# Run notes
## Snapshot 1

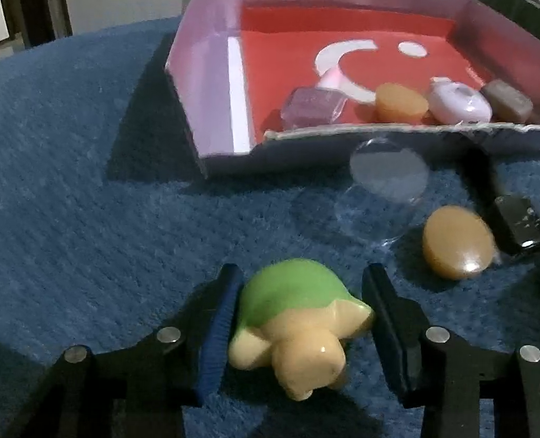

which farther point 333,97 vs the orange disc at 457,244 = Point 333,97.
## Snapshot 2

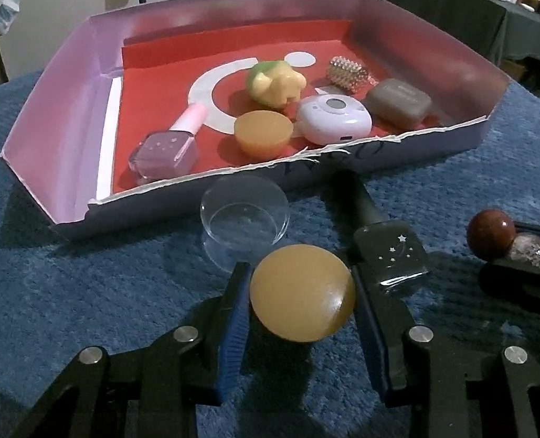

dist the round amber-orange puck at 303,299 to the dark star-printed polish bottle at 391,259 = 53 mm.
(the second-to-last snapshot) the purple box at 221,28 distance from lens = 293 mm.
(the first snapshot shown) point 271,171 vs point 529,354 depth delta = 112 mm.
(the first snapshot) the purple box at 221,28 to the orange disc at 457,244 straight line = 300 mm.
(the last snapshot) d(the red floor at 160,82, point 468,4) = 1219 mm.
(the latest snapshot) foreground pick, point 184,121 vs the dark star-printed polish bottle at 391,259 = The dark star-printed polish bottle at 391,259.
